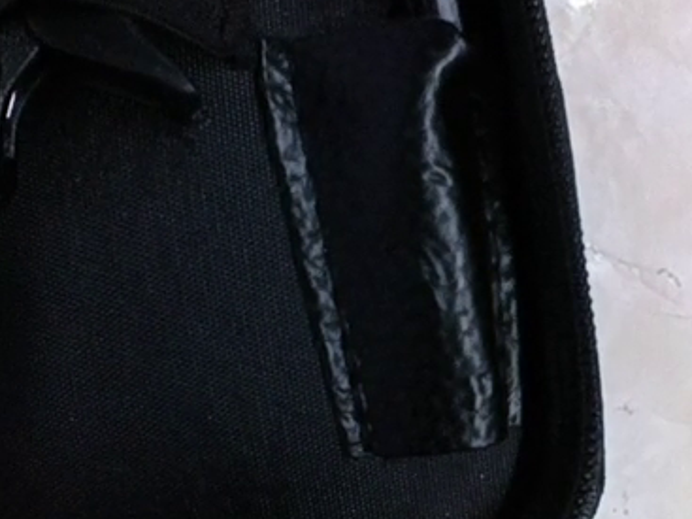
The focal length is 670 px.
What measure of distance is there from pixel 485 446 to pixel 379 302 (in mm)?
24

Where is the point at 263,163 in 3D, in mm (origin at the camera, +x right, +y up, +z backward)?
(-11, 12, -85)

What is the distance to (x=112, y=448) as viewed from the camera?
8.2cm

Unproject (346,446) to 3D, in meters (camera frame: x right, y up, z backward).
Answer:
(0.000, -0.025, -0.087)

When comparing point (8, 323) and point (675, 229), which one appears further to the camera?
point (675, 229)

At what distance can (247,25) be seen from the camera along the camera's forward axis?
8.4cm

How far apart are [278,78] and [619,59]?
0.055 metres

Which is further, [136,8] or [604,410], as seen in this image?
[604,410]

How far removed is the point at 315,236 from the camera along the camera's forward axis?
8.5 centimetres

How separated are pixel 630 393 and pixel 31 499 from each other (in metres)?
0.093

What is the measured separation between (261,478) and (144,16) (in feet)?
0.203

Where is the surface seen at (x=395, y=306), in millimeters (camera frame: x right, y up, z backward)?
(6, -6, -83)

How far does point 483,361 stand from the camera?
83 millimetres

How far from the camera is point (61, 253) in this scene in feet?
0.267

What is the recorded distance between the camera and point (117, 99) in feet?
0.268

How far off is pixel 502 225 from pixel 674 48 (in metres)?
0.050

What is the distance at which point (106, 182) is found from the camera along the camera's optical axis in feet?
0.269

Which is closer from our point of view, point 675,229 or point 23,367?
point 23,367

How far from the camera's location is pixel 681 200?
10.2cm

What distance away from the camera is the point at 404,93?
0.081m
